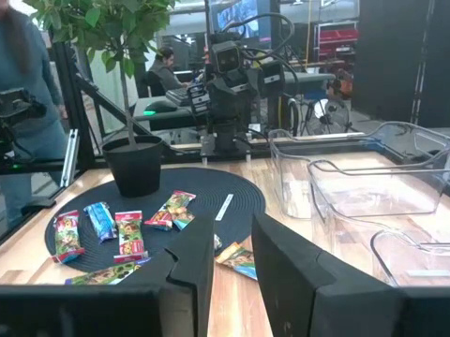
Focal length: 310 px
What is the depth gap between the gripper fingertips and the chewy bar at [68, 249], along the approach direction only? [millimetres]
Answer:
252 millimetres
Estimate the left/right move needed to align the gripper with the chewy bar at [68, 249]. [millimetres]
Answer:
left: 197 millimetres
